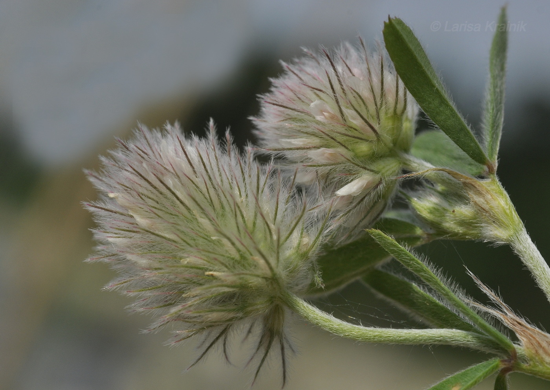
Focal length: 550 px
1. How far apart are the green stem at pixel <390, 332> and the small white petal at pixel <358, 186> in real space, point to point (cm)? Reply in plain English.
I get 0.9 centimeters.
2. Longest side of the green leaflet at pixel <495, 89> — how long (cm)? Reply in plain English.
That's around 1.1 centimeters.
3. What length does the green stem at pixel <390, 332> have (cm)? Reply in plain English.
1.3 centimeters.
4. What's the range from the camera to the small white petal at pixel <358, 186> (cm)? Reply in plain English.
It's 3.6 centimeters away.
